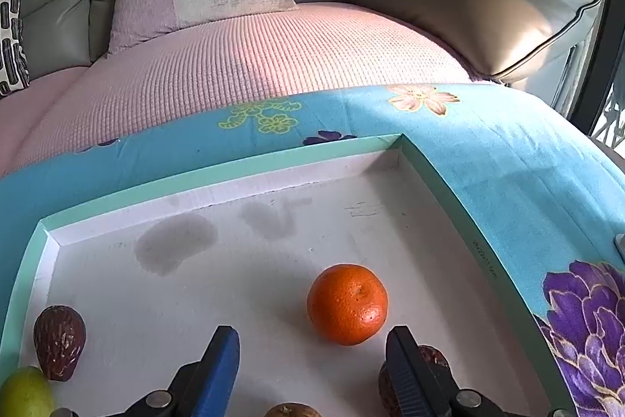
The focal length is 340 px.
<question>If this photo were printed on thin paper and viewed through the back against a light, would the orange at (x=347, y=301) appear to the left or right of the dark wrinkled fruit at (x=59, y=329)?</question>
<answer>Left</answer>
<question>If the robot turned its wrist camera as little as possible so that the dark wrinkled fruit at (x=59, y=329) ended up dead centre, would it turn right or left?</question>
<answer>Left</answer>
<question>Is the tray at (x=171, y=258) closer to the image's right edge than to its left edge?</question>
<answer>No</answer>
